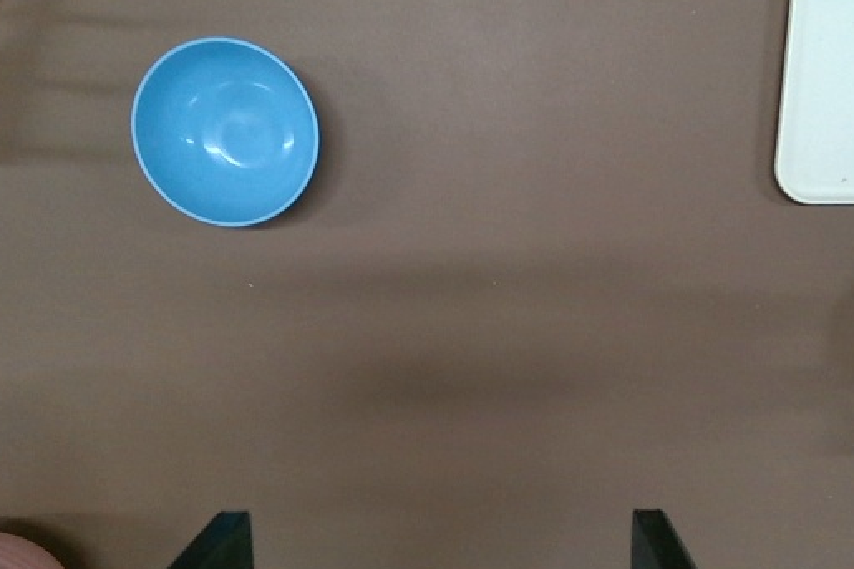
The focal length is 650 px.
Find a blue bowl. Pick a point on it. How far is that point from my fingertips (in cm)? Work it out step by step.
Where the fingertips would meet: pixel (444, 523), depth ≈ 16.4 cm
Blue bowl: pixel (226, 133), depth ≈ 50.4 cm
Ahead = object depth - fingertip depth = 50.4 - 16.4 = 34.0 cm
Right of the fingertips ≈ -19.3 cm
Down from the fingertips ≈ -17.8 cm
Total distance = √(ahead² + right² + down²) = √(34.0² + (-19.3)² + (-17.8)²) = 43.0 cm
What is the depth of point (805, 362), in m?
0.579
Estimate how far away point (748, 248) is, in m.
0.553
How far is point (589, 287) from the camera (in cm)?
55.5
